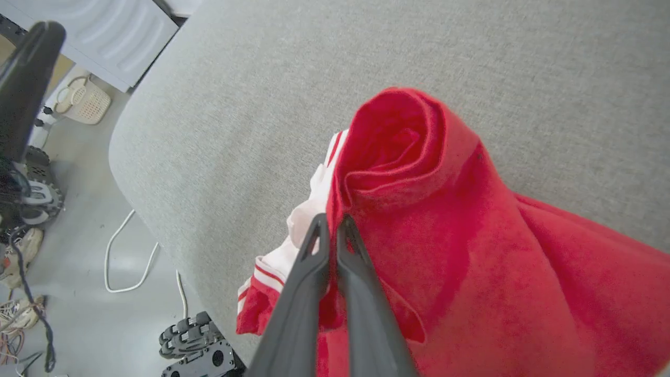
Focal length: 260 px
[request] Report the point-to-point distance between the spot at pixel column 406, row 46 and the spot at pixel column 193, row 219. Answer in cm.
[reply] About 23.7cm.
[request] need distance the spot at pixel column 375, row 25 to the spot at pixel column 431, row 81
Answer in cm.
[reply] Looks like 7.7cm.
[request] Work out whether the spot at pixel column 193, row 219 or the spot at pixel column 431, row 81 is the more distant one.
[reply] That would be the spot at pixel column 193, row 219.
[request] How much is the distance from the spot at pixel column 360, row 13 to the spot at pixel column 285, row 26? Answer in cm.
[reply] Around 8.1cm.
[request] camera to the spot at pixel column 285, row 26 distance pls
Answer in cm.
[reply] Around 26.0cm.
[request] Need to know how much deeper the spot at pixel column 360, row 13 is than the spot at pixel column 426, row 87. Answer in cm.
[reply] Depth difference is 4.3cm.
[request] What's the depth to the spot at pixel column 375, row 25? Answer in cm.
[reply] Around 21.6cm.
